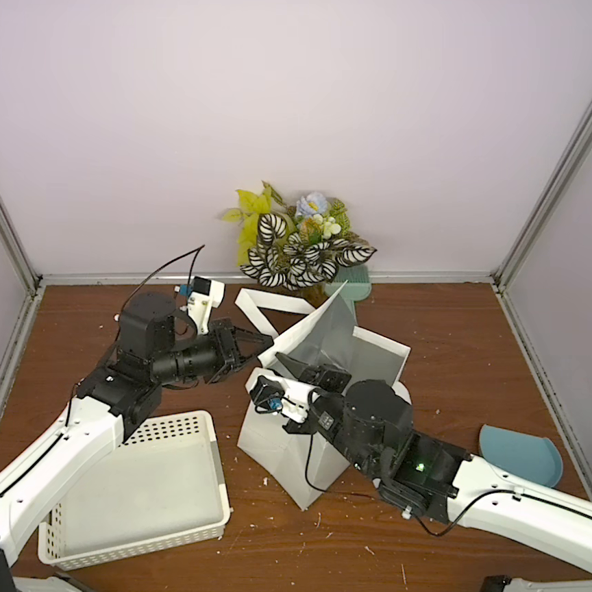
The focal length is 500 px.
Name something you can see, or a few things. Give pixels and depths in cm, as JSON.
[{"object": "green small scoop", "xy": [356, 286], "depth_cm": 121.2}, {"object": "artificial potted plant", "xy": [301, 245], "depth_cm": 94.7}]
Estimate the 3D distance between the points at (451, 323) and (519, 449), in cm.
31.9
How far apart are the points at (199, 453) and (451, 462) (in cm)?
50.8
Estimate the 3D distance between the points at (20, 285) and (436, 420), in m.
1.019
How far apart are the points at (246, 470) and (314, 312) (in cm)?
34.4
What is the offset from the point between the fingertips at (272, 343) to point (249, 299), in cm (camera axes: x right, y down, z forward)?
-3.3, -6.6, 3.6
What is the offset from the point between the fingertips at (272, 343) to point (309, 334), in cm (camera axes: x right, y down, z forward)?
6.3, -1.2, 5.9
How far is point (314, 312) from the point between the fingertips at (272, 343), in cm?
9.5
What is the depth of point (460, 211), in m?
1.106
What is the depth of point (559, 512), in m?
0.467
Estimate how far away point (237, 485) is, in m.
0.903
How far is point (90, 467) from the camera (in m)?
0.539
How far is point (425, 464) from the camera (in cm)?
54.9
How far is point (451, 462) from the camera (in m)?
0.543
